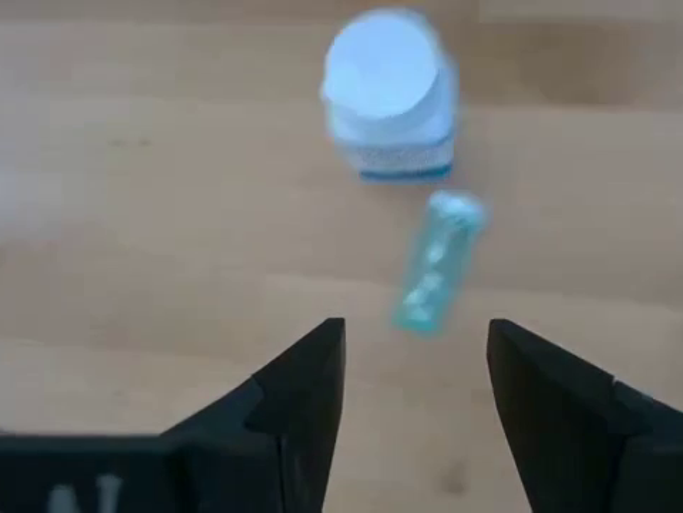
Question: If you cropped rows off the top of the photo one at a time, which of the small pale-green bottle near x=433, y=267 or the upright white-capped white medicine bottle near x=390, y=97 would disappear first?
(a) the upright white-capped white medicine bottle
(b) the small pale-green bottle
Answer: (a)

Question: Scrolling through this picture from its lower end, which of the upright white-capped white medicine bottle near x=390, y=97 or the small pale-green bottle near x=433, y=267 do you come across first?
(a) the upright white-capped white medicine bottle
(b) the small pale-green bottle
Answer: (b)

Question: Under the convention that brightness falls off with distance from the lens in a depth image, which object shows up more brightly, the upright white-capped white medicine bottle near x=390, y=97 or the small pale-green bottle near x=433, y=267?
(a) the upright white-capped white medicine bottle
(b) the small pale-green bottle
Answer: (a)

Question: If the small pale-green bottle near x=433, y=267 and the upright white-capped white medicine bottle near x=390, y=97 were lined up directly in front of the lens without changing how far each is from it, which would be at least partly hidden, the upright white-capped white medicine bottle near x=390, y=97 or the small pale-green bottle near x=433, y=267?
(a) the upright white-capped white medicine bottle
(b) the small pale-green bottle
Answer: (b)

